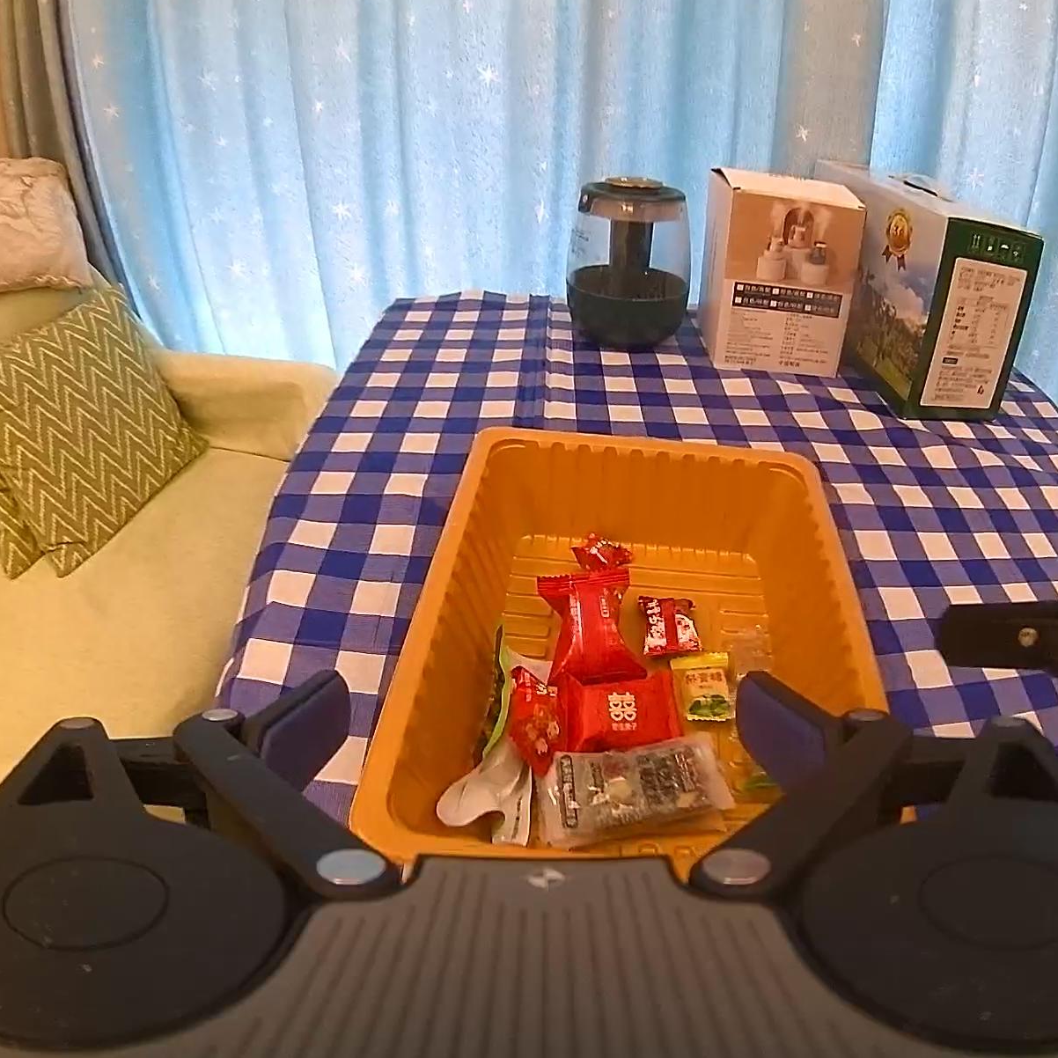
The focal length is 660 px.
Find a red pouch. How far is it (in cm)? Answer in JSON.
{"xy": [607, 715], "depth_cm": 29.2}
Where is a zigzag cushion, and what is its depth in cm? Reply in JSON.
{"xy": [75, 413], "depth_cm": 85.0}
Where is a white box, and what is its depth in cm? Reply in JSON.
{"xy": [779, 238], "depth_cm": 53.4}
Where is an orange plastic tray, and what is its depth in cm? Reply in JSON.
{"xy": [725, 528], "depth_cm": 40.9}
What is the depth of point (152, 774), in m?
0.080
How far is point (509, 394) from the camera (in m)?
0.566
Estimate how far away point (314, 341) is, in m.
1.120
